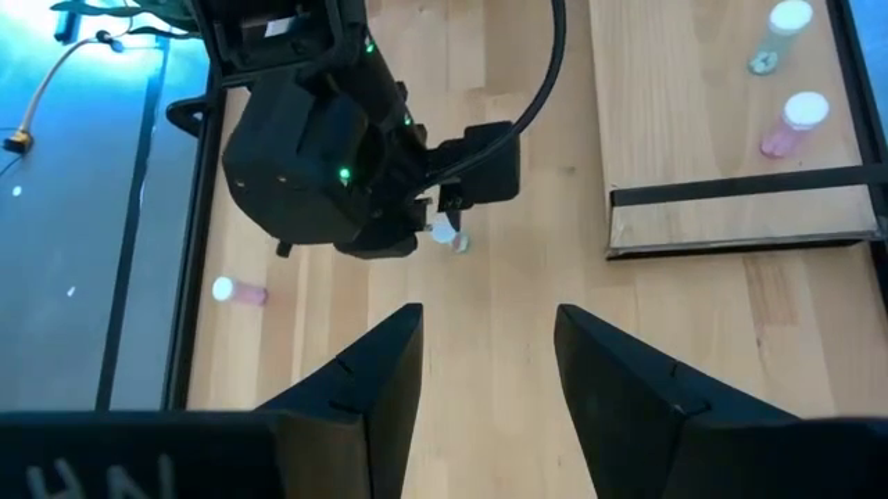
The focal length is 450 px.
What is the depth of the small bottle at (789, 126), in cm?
34.7
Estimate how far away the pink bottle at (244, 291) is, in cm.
52.5
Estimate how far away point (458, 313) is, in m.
0.474
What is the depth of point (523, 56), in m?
0.525
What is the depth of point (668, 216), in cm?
39.2
